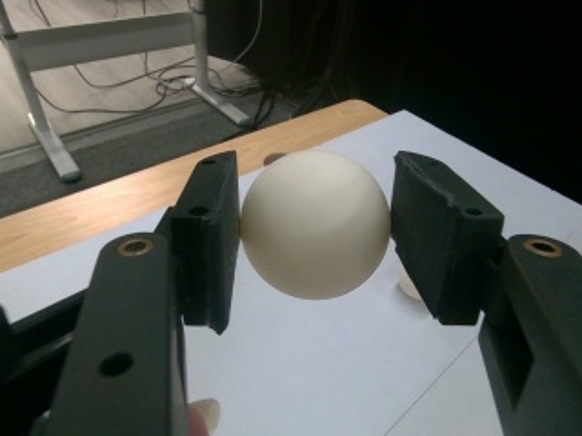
<question>Let me know the depth of the spot at <251, 157>. (in feet)</question>
<answer>Roughly 1.8 ft</answer>
<question>Distance of the spot at <217, 84> from the lens, in feet?</question>
<answer>Roughly 7.3 ft</answer>
<question>I need the actual distance from the spot at <397, 57> to the spot at <459, 329>, not the on-screen one. (in feet)</question>
<answer>Roughly 4.5 ft</answer>
